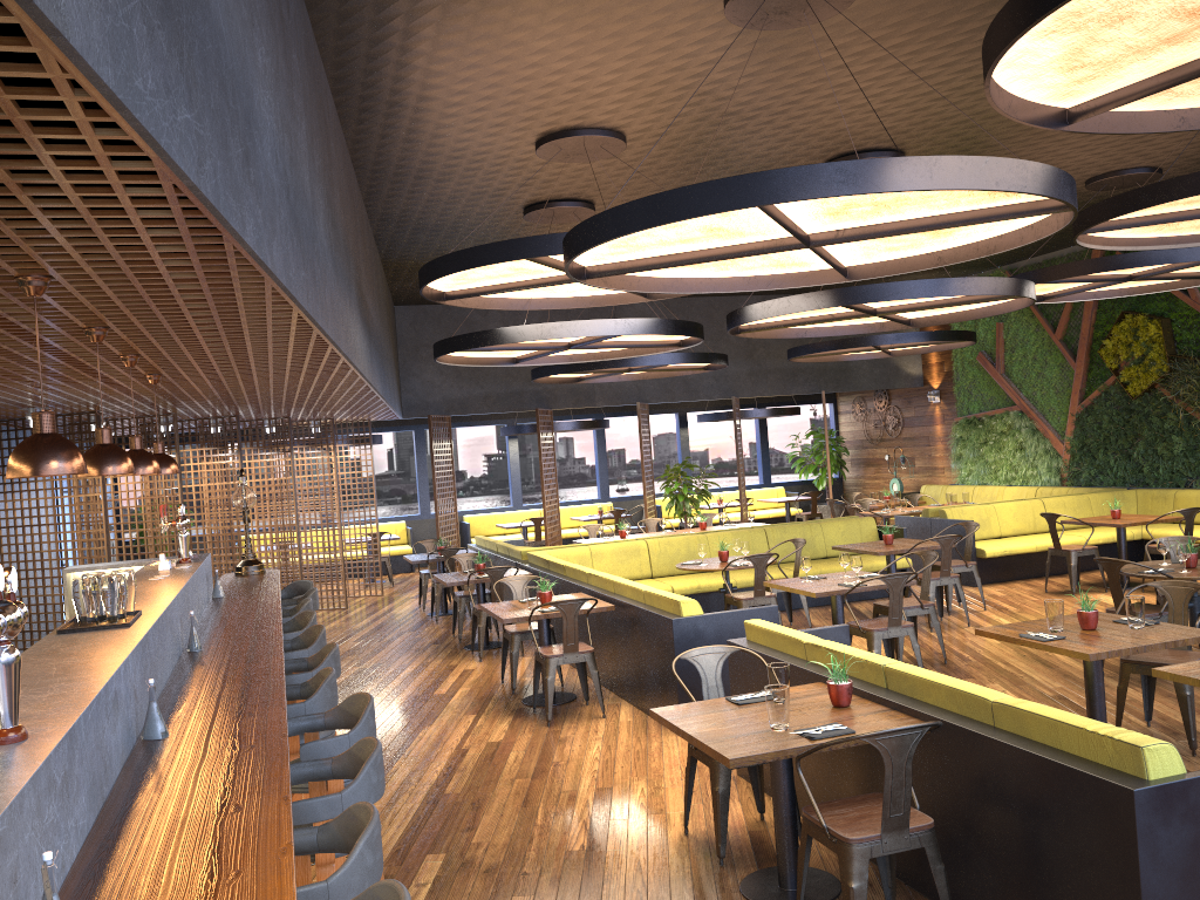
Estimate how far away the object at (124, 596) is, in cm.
454.9
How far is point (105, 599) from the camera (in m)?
4.358
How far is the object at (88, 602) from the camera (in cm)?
429.0
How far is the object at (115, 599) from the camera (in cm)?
431.1
